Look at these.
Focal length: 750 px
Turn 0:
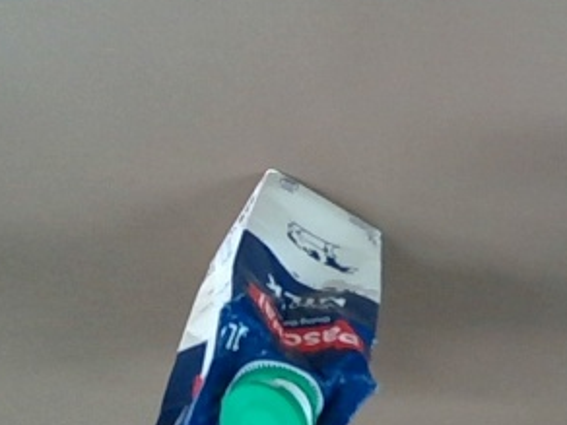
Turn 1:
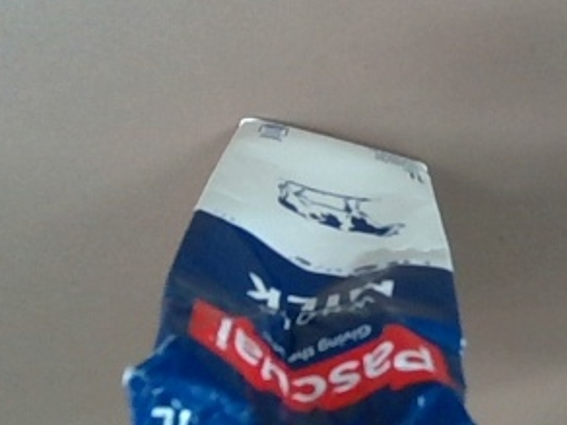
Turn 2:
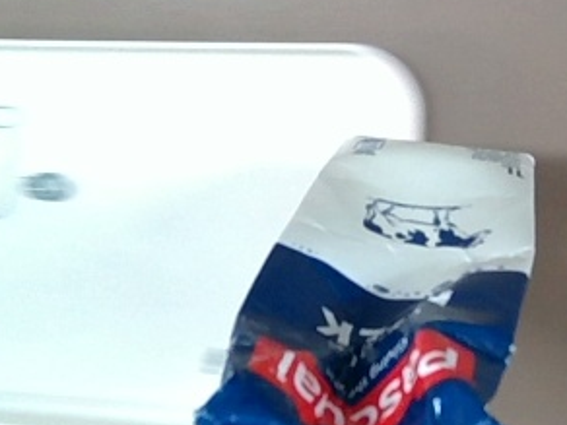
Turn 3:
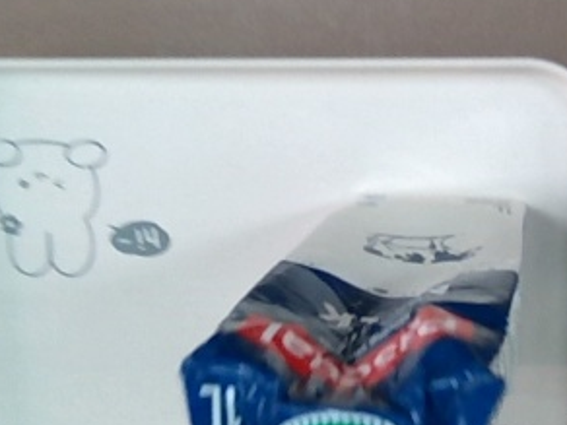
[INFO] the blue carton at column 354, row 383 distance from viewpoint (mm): 129
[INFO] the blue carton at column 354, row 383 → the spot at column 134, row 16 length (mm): 248
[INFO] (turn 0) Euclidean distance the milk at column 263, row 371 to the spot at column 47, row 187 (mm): 239
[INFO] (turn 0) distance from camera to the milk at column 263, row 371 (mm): 257
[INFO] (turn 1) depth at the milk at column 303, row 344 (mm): 160
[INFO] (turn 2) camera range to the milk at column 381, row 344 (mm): 126
